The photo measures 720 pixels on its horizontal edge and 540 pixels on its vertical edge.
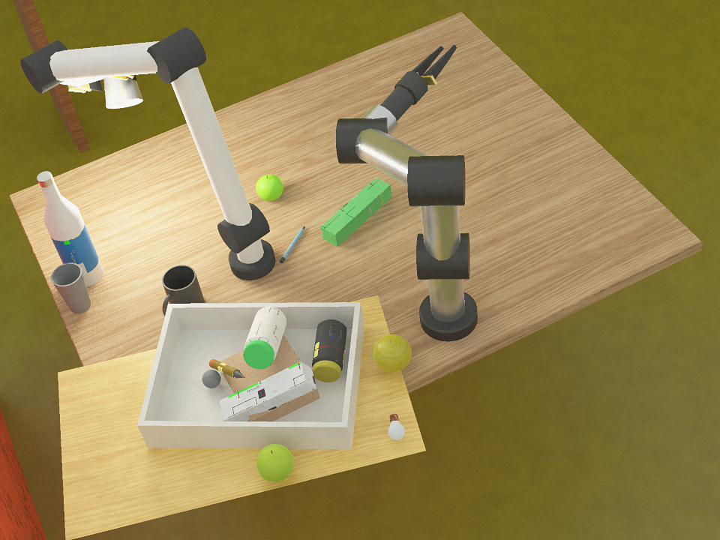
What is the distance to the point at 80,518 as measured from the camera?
211.1 cm

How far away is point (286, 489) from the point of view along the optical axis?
281.4 cm

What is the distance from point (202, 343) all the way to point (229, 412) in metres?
0.23

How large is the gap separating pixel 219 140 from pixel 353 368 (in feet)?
1.72

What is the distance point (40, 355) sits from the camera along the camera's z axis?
319.5 cm

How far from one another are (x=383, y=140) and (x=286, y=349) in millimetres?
462

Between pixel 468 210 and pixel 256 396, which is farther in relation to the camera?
pixel 468 210

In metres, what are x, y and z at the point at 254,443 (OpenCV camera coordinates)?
(-0.200, 0.329, 2.158)

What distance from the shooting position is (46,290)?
3360mm

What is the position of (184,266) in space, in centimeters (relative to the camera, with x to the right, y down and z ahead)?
(-37.0, -0.7, 239.4)

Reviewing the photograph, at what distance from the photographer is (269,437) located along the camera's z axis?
2.14 meters

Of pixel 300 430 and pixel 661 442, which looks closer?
pixel 300 430

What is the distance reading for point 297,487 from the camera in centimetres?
281.5

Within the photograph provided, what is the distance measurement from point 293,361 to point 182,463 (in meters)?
0.29

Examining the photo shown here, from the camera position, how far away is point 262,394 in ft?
7.07

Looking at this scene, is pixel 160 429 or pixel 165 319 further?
pixel 165 319

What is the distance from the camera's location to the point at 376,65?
291.4cm
